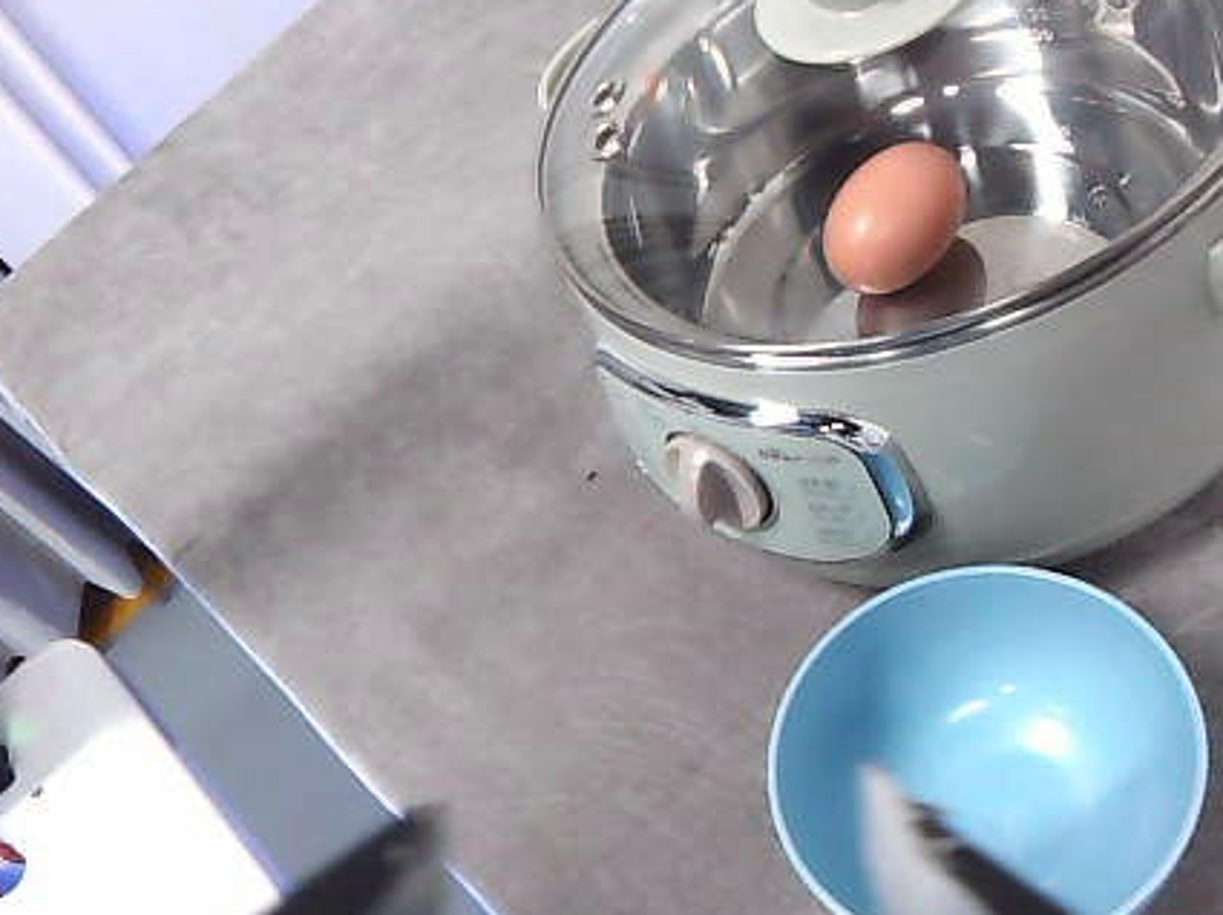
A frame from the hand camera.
Question: To list the lid at (1117,53) ahead of the egg at (899,208) when naming things across the image from one edge to the other, which edge, right or left, do you begin at?
Answer: Right

Question: If the image were cropped to keep only x >= width / 2, would the lid at (1117,53) be cut out?
Answer: No

Question: With columns numbered from the left edge, is the column shift that would bring the egg at (899,208) to the centre positive or negative?
Answer: Negative

